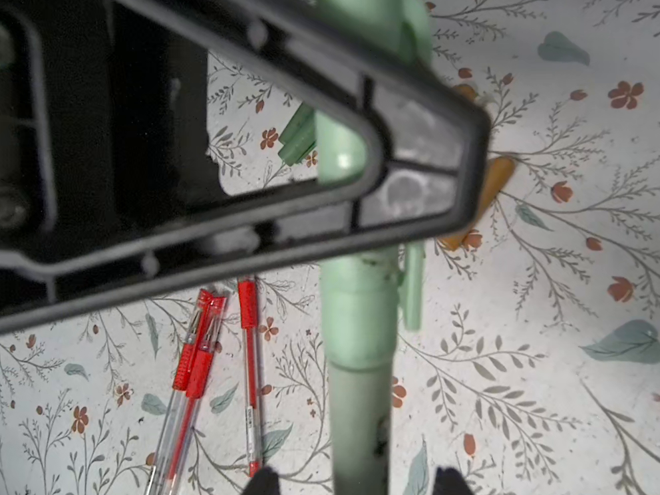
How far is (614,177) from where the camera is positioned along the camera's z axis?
22.6 centimetres

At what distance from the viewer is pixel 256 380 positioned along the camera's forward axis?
11.49 inches

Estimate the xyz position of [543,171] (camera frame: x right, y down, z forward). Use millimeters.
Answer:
(121, -40, 244)

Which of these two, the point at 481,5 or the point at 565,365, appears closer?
the point at 565,365

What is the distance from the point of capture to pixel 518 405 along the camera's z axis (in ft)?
0.725

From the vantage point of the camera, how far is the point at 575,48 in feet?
0.829

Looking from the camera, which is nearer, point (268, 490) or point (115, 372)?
point (268, 490)

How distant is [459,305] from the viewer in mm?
248

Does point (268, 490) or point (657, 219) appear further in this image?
point (657, 219)

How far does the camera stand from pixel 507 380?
226mm

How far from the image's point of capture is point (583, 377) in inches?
8.29

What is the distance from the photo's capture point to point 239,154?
0.357 meters

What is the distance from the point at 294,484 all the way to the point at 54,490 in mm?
209

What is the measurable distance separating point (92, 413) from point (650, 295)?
0.380 m

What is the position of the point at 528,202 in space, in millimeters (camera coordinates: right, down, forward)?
(112, -24, 243)

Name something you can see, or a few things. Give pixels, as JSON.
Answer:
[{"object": "green pen", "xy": [359, 435]}]

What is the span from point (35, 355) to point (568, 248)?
1.402ft

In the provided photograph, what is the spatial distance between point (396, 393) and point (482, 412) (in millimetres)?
48
